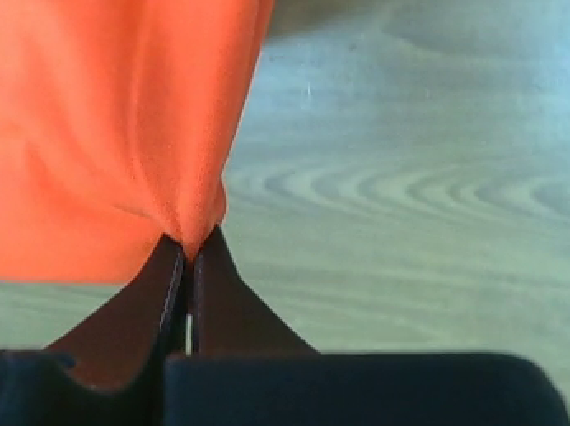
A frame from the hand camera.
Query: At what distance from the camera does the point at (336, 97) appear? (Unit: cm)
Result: 25.9 centimeters
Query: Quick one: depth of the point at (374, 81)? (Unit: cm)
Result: 25.1 centimeters
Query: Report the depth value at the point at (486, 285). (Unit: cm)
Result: 28.4 centimeters
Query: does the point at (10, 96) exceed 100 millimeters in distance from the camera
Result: Yes
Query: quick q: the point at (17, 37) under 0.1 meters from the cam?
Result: No
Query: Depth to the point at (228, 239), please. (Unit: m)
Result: 0.308 meters
